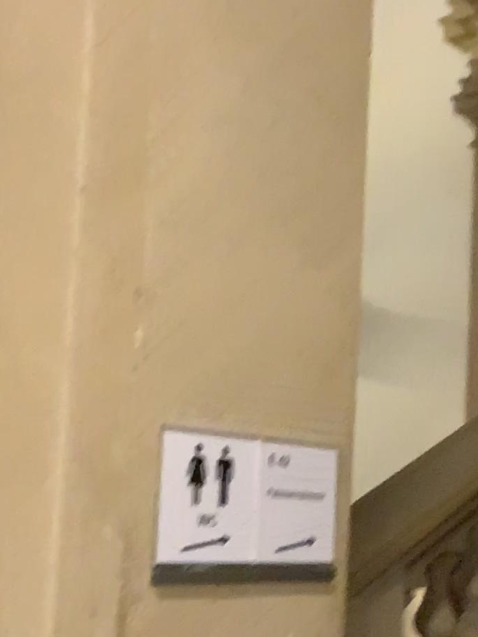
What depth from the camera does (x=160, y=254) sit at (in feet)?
5.82

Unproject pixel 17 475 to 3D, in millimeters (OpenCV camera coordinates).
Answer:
(-338, 241, 1739)

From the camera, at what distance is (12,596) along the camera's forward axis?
171cm

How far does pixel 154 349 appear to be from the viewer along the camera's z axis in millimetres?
1755

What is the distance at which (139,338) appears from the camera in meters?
1.74

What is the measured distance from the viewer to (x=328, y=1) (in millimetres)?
2126

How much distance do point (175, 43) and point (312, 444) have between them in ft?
2.34

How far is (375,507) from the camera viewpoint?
2953 millimetres

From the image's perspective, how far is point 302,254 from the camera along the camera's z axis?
2016mm

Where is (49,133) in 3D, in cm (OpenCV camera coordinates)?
(-30, -29, 184)

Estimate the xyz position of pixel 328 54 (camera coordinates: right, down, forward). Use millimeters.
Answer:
(167, -487, 2116)

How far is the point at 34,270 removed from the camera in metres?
1.80

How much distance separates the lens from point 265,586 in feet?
6.13
